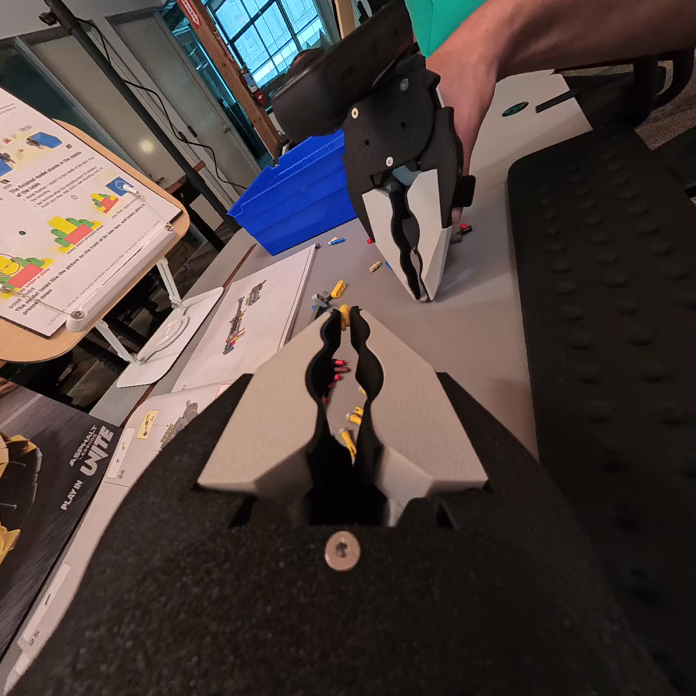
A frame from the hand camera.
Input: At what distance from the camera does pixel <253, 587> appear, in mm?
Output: Looks like 45 millimeters.
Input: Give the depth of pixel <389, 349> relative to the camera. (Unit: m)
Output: Roughly 0.108 meters.
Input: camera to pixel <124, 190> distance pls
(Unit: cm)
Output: It's about 46.1 centimeters away.
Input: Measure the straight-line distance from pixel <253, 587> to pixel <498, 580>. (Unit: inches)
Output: 1.5 inches
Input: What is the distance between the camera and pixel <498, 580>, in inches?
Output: Around 1.8 inches.
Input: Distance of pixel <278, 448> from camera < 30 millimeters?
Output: No.
